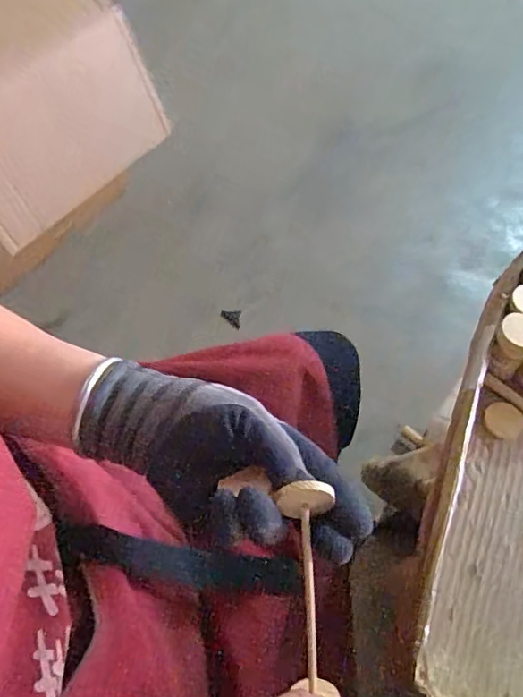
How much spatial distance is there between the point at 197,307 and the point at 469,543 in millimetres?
1115

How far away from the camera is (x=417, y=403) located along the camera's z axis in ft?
3.698

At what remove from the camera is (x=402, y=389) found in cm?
115.5

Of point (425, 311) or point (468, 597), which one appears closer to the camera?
point (468, 597)

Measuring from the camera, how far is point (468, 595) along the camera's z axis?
401mm

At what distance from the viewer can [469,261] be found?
57.28 inches

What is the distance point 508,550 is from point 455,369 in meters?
0.756

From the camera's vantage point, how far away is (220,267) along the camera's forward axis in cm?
146.0

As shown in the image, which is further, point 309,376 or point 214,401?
point 309,376

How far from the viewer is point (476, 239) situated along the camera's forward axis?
147.9cm

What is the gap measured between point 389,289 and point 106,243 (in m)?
0.735

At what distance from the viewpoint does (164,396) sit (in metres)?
0.336

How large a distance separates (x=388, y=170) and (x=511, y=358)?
1602 millimetres

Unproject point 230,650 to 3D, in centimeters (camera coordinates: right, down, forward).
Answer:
(-2.6, 25.6, 42.9)

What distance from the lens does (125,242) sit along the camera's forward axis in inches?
57.64

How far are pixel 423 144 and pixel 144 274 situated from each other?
3.605 ft

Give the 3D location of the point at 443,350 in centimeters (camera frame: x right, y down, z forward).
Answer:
(40.6, 0.9, 117.0)

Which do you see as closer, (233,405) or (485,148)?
(233,405)

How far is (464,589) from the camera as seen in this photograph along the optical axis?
40.3 centimetres

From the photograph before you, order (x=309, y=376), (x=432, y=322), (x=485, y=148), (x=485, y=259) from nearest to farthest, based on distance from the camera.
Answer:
(x=309, y=376)
(x=432, y=322)
(x=485, y=259)
(x=485, y=148)

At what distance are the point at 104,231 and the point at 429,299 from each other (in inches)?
33.27

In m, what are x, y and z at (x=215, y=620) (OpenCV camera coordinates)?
(-0.039, 0.234, 0.439)

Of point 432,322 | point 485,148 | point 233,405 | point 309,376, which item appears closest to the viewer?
point 233,405
